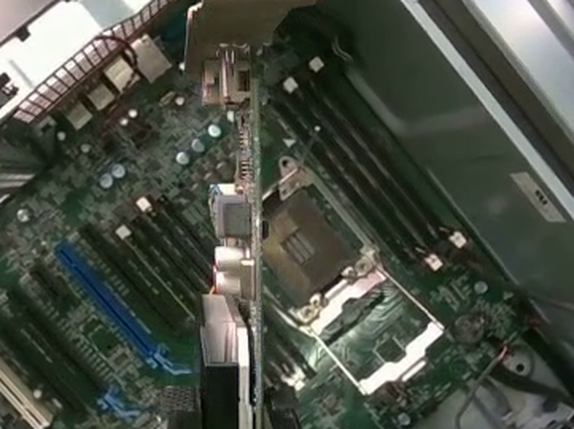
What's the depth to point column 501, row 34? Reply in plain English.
44.9 cm or so.
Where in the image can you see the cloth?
This photo doesn't show any cloth.
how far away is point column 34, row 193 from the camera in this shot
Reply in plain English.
That's 37.7 cm.
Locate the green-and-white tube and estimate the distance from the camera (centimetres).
There isn't a green-and-white tube in this view.
